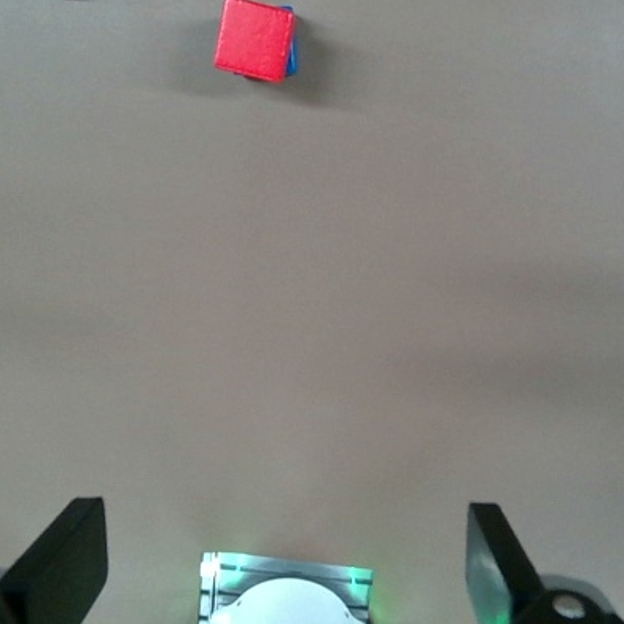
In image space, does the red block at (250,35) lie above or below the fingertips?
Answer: above
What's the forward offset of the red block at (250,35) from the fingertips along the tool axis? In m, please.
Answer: 0.30 m
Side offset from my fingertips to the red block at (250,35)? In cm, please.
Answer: 5 cm to the left
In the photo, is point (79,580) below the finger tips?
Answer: yes
